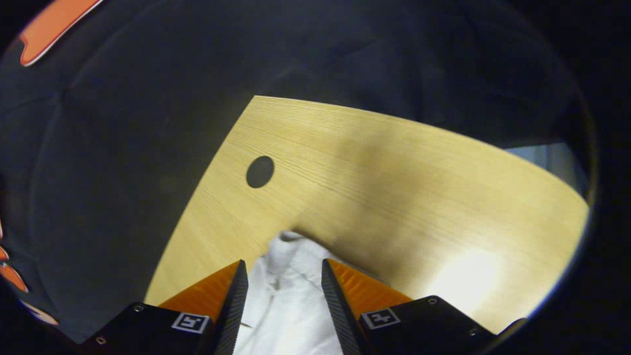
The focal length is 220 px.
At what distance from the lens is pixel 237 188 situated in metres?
0.366

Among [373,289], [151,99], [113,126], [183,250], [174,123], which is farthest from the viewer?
[183,250]

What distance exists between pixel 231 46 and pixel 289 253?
441 mm

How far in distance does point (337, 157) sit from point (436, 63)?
0.429 metres

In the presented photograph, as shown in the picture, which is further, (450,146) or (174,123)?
(174,123)

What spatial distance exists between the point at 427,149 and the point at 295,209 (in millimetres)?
205

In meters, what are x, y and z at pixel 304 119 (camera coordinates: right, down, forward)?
(-0.018, -0.120, 0.368)

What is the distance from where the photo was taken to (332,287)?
113 mm

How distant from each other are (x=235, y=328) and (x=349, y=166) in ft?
0.824

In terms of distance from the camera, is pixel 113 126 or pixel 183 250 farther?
pixel 183 250

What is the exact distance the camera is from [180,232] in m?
0.394

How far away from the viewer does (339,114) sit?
1.106 ft

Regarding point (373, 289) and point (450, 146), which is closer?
point (373, 289)

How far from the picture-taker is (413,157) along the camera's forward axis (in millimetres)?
253

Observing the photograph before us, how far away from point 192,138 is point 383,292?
413mm

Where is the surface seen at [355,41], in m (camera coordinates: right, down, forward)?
(0.117, -0.371, 0.409)

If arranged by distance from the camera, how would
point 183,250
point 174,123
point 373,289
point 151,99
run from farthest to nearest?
point 183,250
point 174,123
point 151,99
point 373,289

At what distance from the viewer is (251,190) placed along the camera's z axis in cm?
34.9

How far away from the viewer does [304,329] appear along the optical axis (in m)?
0.202

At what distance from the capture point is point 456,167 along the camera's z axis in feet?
0.724

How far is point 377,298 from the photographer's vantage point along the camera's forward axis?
0.093 metres

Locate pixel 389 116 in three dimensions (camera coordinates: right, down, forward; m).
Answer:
(0.115, -0.102, 0.294)

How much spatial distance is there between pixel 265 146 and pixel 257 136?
4.2cm
